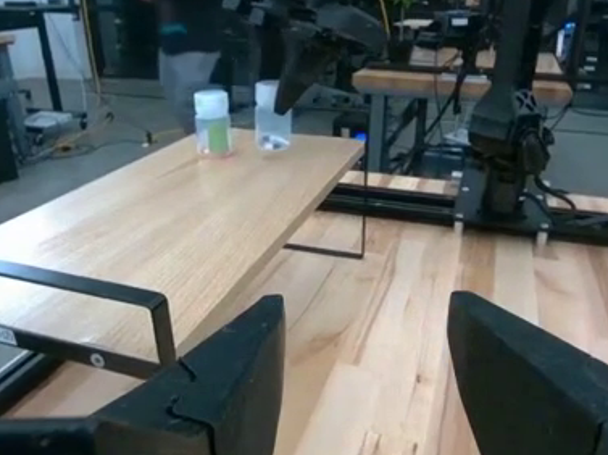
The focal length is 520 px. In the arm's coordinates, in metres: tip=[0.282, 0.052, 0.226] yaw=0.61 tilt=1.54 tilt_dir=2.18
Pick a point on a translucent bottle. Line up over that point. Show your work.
Translucent bottle: pixel (271, 123)
Spot straight below the gripper: below the image
Gap right in the image ~ -0.056 m
Gap up in the image ~ 0.403 m
Image right, in the arm's axes = (cos(yaw), sin(yaw)) = (cos(0.61), sin(0.61)) = (0.820, 0.573)
Image up, in the arm's axes = (-sin(yaw), cos(yaw)) = (-0.573, 0.820)
Move = gap right * image right + gap up * image up = -0.056 * (0.820, 0.573) + 0.403 * (-0.573, 0.820) = (-0.277, 0.298) m
Goal = tip + move = (0.282, 0.052) + (-0.277, 0.298) = (0.005, 0.350) m
Length of the move = sqrt((-0.277)**2 + 0.298**2) = 0.407 m
Already lined up (within 0.02 m)? 0.407 >= 0.02, so no
